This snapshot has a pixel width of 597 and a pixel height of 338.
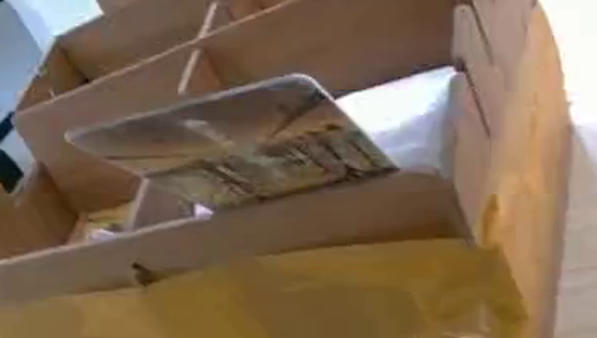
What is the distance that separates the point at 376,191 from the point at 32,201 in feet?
0.601

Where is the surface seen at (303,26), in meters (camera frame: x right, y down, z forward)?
(0.002, -0.047, 0.226)

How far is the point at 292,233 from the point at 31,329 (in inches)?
4.42

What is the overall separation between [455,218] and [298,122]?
4.1 cm

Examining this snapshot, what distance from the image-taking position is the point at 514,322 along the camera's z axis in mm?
159

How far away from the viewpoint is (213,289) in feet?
0.629

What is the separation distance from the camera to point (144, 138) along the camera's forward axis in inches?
5.68

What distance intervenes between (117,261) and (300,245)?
60 mm

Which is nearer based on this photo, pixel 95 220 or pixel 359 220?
pixel 359 220

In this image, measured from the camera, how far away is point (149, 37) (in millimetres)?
301

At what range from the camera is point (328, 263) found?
0.172 meters

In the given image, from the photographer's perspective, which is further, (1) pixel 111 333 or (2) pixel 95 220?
(2) pixel 95 220

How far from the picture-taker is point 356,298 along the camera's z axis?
0.174m

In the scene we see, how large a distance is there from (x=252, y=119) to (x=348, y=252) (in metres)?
0.048

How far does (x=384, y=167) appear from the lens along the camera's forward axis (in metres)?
0.156

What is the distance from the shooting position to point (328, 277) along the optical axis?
17.5 centimetres

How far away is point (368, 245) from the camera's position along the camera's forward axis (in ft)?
0.536

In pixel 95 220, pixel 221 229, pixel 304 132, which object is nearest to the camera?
pixel 304 132

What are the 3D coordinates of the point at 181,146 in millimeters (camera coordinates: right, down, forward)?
(-24, -5, 147)

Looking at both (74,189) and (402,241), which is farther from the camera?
(74,189)

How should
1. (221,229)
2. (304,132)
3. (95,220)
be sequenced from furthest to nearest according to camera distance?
1. (95,220)
2. (221,229)
3. (304,132)

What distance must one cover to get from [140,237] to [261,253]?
37 millimetres

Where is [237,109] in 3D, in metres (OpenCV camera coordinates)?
(-0.011, -0.011, 0.131)
